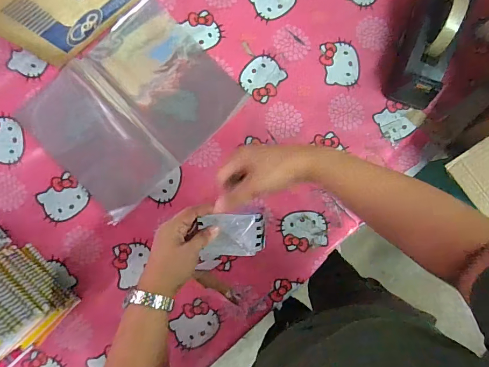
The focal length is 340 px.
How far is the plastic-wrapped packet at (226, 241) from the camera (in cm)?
48.1
